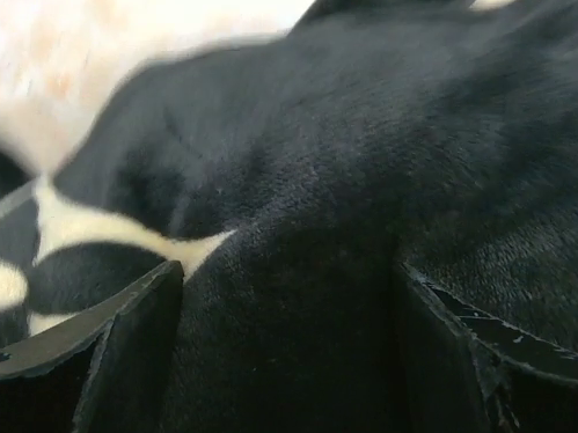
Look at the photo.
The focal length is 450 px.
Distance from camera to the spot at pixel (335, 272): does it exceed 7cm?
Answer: Yes
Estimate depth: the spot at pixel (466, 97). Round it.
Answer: 16cm
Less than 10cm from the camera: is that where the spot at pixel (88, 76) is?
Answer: No
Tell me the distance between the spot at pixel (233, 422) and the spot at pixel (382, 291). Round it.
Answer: 6cm
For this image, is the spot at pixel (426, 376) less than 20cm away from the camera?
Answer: Yes
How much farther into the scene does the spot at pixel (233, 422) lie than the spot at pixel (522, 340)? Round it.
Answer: 5cm
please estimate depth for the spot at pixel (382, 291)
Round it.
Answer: 14cm
